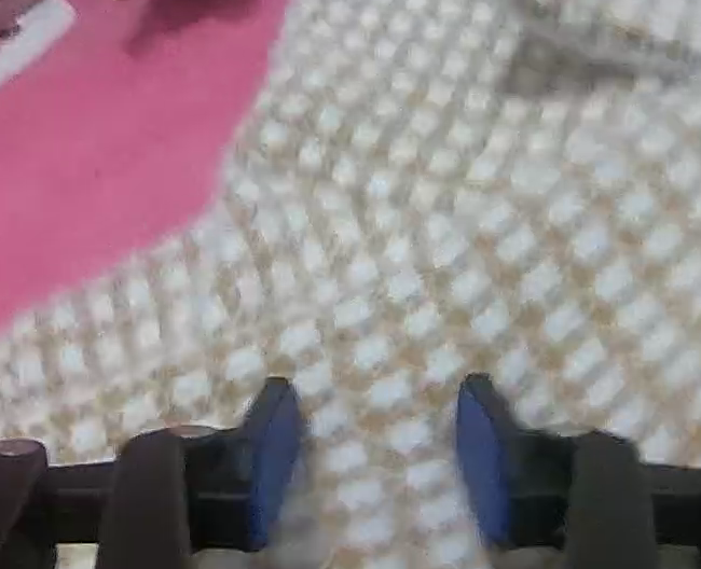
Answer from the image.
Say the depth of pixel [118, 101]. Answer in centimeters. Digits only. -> 32.0
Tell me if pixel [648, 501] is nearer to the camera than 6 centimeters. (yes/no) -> no
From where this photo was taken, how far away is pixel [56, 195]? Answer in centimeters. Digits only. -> 28.0
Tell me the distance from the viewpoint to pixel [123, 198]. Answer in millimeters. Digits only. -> 264
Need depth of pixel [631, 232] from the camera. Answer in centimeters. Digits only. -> 16.4
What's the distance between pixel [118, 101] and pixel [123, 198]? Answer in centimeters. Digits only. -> 7.5
